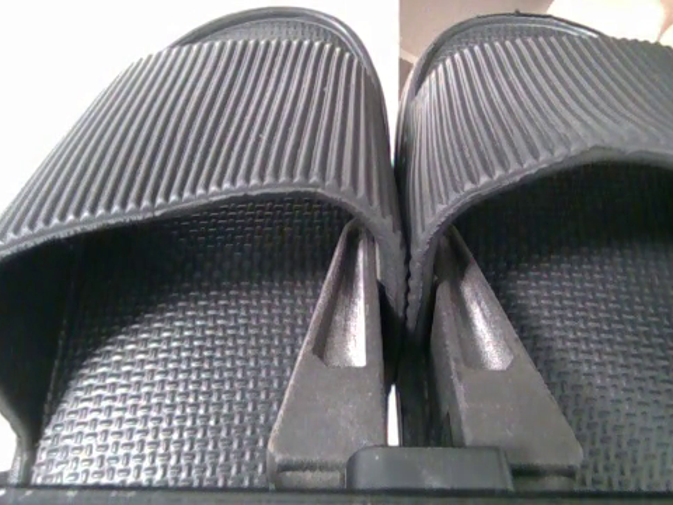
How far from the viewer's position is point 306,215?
0.395ft

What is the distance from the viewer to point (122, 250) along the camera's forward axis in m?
0.114

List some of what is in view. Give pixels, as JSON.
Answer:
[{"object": "black slippers", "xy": [397, 253]}]

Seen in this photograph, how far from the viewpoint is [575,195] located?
0.399ft

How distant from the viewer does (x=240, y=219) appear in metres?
0.122

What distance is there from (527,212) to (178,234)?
9.1 centimetres

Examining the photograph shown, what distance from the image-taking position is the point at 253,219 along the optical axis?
0.122 meters

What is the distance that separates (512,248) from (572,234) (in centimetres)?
1.8

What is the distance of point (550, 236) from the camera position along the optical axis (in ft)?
0.380

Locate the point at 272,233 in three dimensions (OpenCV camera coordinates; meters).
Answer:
(-0.016, -0.005, 0.121)

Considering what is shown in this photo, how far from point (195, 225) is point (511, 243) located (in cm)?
8.2

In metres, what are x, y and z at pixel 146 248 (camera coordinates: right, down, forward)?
(-0.047, -0.001, 0.117)

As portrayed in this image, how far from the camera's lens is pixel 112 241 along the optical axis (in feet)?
0.375

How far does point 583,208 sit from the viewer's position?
4.75 inches
